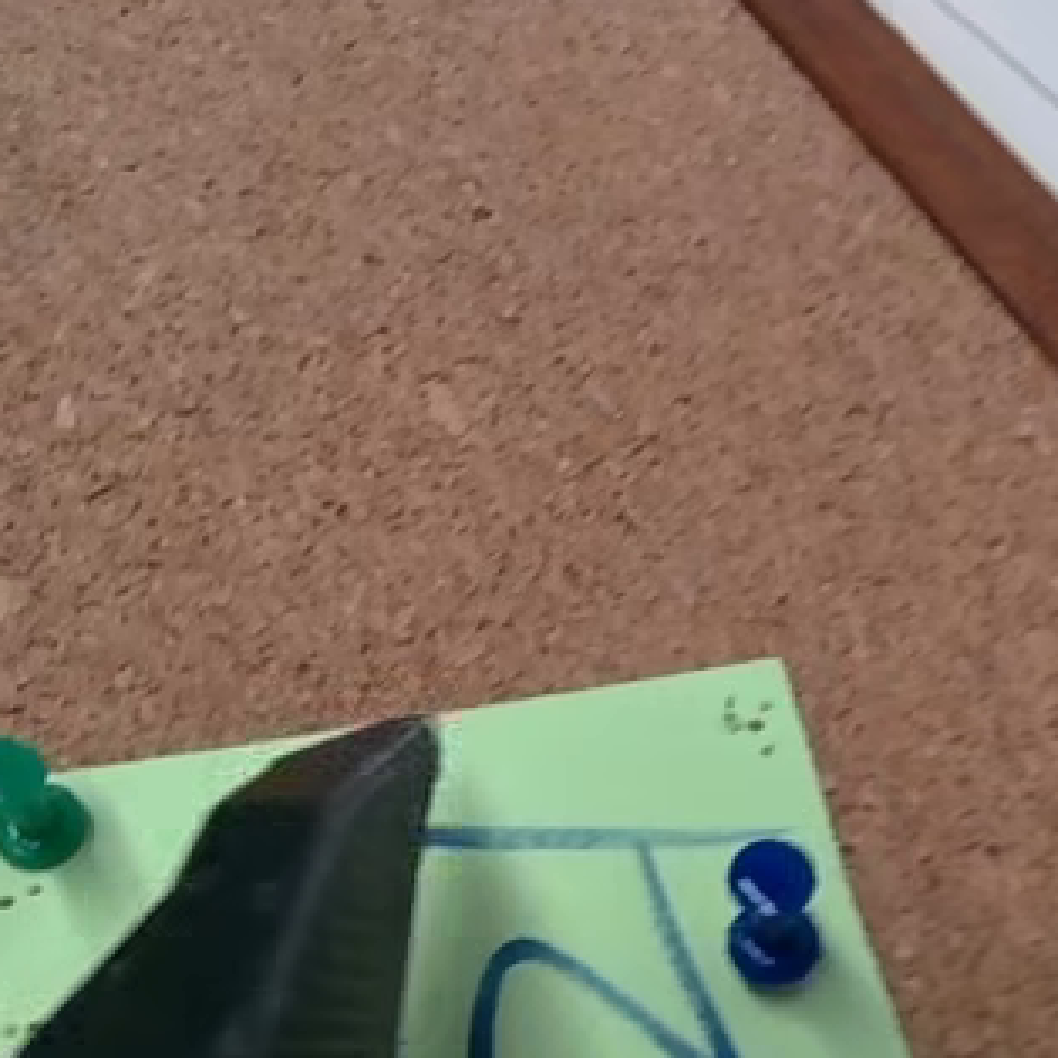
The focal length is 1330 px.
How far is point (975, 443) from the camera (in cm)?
14.8
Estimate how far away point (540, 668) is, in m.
0.13
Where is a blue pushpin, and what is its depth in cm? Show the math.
Location: (773, 894)
Edges: (776, 840), (776, 988)
Apparent size = 988 − 840 = 148 px
True size ≈ 1.2 cm
Distance from the camera = focal length × true size ÷ apparent size = 1330 × 1.2 ÷ 148 = 10.8 cm
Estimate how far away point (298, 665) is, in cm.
12.4
